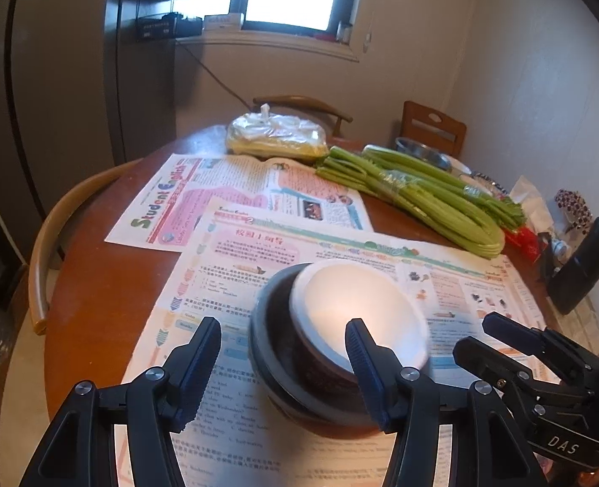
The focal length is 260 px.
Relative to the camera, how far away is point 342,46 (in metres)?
1.024

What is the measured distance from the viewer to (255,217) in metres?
0.356

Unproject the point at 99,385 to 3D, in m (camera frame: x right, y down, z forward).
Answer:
(-0.177, 0.124, 0.154)

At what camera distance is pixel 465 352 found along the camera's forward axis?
119 mm

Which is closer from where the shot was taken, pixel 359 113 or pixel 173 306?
pixel 173 306

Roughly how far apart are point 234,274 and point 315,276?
124 mm

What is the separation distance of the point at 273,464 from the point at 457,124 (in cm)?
154.6

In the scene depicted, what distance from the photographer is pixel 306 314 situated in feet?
0.508

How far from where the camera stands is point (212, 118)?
3.980ft

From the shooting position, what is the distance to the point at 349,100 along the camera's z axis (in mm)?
1229

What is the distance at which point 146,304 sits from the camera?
22.9cm

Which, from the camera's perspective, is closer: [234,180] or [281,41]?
[234,180]

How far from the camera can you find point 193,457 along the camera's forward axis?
138 mm

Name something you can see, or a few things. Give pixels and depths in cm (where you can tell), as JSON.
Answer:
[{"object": "round wooden table", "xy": [92, 304], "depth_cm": 20.8}, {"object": "dark bowl", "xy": [286, 346]}, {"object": "white bowl", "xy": [358, 308], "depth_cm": 20.8}]

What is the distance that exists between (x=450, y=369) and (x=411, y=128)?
120.3 cm

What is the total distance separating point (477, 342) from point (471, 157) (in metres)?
1.393

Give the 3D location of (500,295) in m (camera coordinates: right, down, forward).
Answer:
(0.354, 0.084, 0.348)

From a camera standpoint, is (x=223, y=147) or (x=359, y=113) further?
(x=359, y=113)
